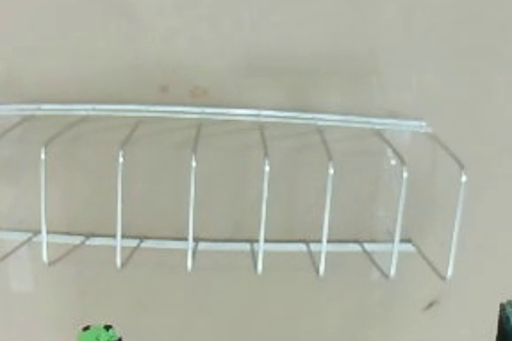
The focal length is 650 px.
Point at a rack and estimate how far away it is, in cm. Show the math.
Position in the image: (359, 170)
Edges: (191, 270), (199, 108)
Apparent size = √((199 - 191)² + (270 - 108)²) = 162 px
Real size ≈ 10.6 cm
Depth = focal length · real size / apparent size = 650 · 10.6 / 162 = 42.5 cm
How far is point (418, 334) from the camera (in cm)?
47.5
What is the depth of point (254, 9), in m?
0.41
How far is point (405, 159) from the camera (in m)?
0.44
